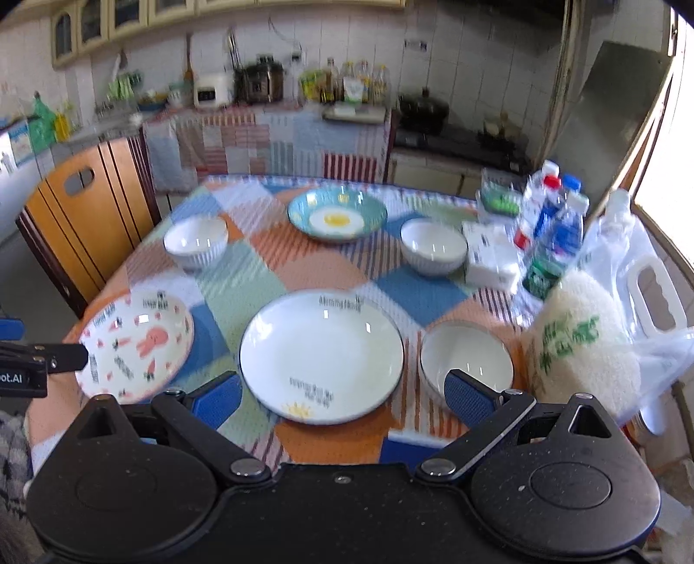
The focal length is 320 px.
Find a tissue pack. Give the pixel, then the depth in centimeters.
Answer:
(492, 256), 50.5 centimeters

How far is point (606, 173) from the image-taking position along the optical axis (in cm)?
64.0

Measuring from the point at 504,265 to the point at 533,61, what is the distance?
5.342 ft

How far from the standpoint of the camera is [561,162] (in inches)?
34.18

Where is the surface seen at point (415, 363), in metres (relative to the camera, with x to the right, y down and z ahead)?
(0.096, 0.081, 0.412)

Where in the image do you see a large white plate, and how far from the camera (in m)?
(321, 354), 0.412 m

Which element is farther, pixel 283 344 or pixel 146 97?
pixel 146 97

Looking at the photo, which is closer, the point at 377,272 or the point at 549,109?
the point at 377,272

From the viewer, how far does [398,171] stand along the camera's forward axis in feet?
4.62

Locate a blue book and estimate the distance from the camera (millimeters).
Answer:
(404, 447), 317 millimeters

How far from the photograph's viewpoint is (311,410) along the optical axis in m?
0.35

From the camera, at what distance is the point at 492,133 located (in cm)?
133.7

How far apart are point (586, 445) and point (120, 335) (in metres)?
0.53

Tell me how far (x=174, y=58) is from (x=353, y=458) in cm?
226.4

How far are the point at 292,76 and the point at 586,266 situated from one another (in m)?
1.78

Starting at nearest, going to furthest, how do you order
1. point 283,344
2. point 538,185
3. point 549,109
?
point 283,344
point 538,185
point 549,109

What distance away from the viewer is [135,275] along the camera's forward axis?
0.51 m

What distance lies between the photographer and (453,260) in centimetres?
48.1

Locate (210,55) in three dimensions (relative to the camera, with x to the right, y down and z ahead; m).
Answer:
(-0.783, -1.466, 1.386)

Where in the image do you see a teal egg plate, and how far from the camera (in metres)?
[337, 216], 0.651 metres

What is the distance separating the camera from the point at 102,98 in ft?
4.99
